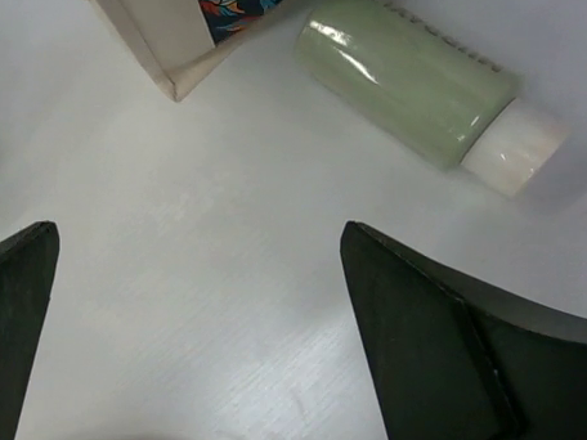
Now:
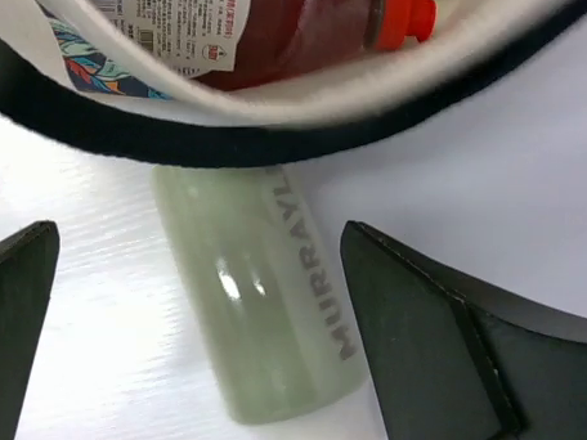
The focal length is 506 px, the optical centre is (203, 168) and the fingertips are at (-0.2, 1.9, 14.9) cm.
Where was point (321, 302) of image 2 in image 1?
[458, 49]
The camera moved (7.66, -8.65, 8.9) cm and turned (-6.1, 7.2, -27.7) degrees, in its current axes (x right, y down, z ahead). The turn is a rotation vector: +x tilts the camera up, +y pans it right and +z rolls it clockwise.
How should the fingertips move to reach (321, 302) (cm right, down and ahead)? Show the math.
Same point in image 1: (458, 49)
Lens distortion: small
Corrected for the turn = (458, 49) rotated by (6.1, -7.2, 27.7) degrees = (425, 115)
Parallax in y = 115 − 302 = -187 px
Pixels from centre = 115 − 168 = -53 px
Depth = (focal length × move down − pixels from centre × move ahead) ÷ parallax = (506 × (-8.65) − (-53) × 8.9) ÷ (-187) = (-4376.9 − (-471.7)) ÷ (-187) = -3905.2 ÷ (-187) = 20.9 cm
Right of the camera = (x − centre x) × depth ÷ focal length = (321 − 203) × 20.9 ÷ 506 = 4.9 cm
Down from the camera = (y − centre y) × depth ÷ focal length = (302 − 168) × 20.9 ÷ 506 = 5.5 cm
From the fingertips = (right, down, depth) − fingertips = (4.9, 5.5, 20.9) − (-0.2, 1.9, 14.9) = (5.1, 3.6, 6.0) cm
Between the fingers? no
